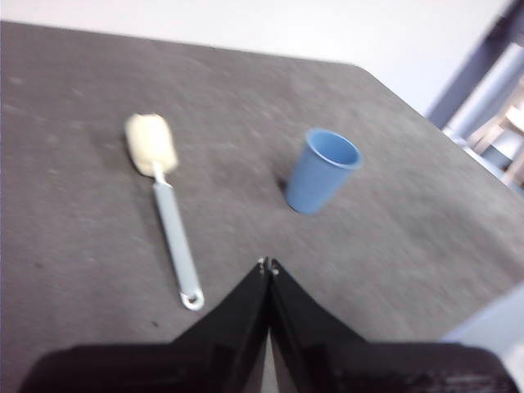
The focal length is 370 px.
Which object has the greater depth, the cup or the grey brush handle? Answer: The cup.
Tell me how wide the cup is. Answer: 73 mm.
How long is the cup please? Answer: 125 mm.
